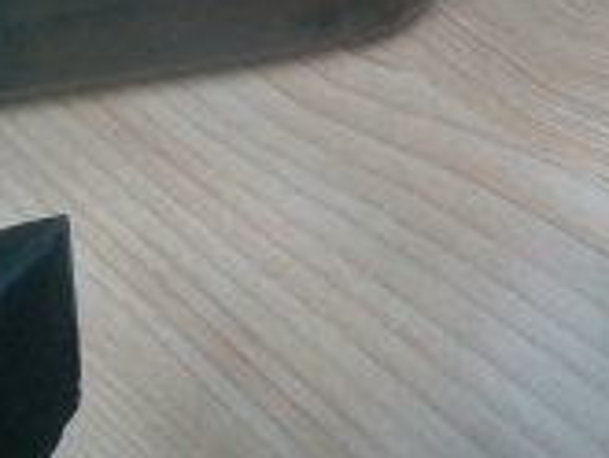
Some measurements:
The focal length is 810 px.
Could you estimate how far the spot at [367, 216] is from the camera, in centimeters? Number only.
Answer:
15.6
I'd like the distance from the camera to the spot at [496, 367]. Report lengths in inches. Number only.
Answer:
5.4
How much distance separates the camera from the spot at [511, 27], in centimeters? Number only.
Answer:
18.3
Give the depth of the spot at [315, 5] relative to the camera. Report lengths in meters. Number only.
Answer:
0.168
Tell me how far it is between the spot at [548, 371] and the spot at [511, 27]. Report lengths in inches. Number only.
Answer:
3.3
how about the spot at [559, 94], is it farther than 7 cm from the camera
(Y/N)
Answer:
Y
